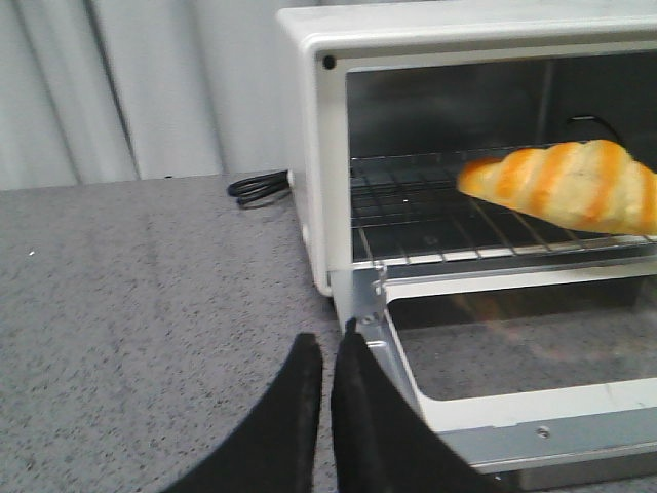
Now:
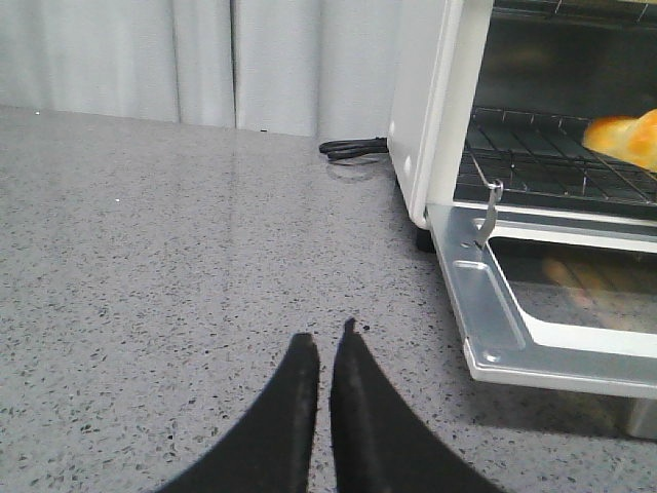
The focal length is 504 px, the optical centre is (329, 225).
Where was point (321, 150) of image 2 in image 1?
[230, 193]
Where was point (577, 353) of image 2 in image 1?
[464, 435]
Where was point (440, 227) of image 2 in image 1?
[342, 301]
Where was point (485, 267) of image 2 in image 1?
[384, 345]
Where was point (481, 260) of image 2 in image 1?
[381, 337]
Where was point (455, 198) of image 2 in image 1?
[354, 260]
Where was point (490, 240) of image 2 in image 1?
[389, 305]
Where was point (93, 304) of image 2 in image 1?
[21, 461]
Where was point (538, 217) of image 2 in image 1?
[430, 265]
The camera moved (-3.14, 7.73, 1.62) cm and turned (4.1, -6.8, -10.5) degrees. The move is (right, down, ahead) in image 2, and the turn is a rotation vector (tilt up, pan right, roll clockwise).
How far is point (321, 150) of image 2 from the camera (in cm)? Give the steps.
Match in image 1: (230, 193)
Lens distortion: small
Corrected for the turn = (230, 193) rotated by (-4.1, 6.8, 10.5) degrees = (295, 217)
Shift in y = 217 - 150 = 67 px
Pixels from centre = 217 - 225 = -8 px
Depth = (focal length * move down - pixels from centre * move ahead) / shift = (504 * 7.73 - (-8) * 1.62) / 67 = (3895.92 - (-12.96)) / 67 = 3908.88 / 67 = 58.3 cm
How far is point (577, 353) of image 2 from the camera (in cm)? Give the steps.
Match in image 1: (464, 435)
Lens distortion: small
Corrected for the turn = (464, 435) rotated by (-4.1, 6.8, 10.5) degrees = (489, 516)
Shift in y = 516 - 353 = 163 px
Pixels from centre = 516 - 225 = 291 px
Depth = (focal length * move down - pixels from centre * move ahead) / shift = (504 * 7.73 - 291 * 1.62) / 163 = (3895.92 - 471.42) / 163 = 3424.5 / 163 = 21.0 cm
